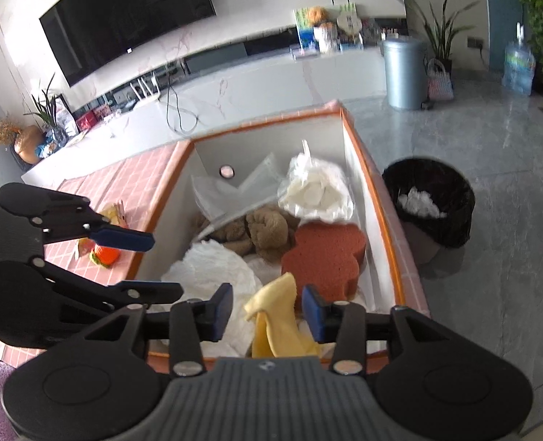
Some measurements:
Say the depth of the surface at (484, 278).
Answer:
62.9 centimeters
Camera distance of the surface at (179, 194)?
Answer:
31.6 centimeters
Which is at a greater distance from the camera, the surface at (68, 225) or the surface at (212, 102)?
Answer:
the surface at (212, 102)
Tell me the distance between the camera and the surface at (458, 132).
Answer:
108.2 centimeters
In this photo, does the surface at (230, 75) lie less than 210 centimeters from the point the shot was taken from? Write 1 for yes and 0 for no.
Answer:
1
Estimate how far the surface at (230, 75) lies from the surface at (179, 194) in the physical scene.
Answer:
135.0 centimeters
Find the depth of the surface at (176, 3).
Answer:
113.2 centimeters
